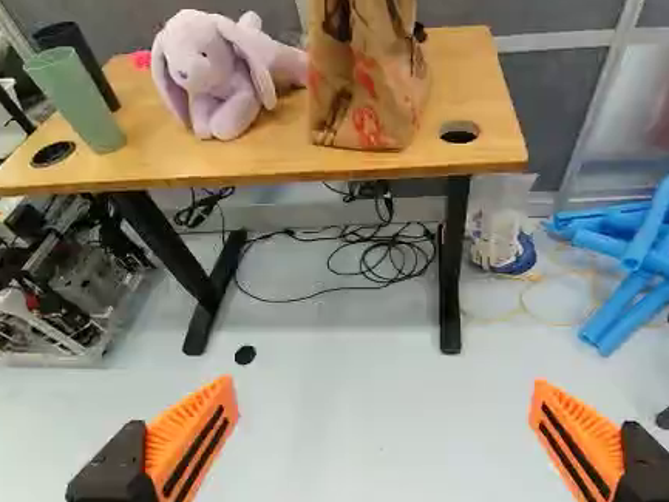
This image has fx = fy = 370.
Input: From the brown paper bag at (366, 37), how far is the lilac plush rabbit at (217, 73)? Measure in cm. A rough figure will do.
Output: 31
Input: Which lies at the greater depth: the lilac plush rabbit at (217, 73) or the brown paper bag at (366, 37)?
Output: lilac plush rabbit
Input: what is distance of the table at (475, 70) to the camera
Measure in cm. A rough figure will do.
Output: 86
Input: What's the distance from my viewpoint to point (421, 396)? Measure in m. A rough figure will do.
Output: 1.05
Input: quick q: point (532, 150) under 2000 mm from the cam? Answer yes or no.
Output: yes
